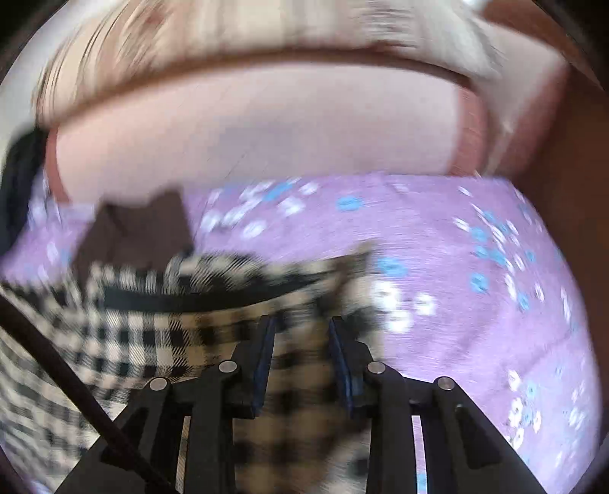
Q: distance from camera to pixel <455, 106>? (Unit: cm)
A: 22.6
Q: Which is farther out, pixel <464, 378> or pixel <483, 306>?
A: pixel <483, 306>
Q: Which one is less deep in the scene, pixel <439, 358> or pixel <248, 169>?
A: pixel <439, 358>
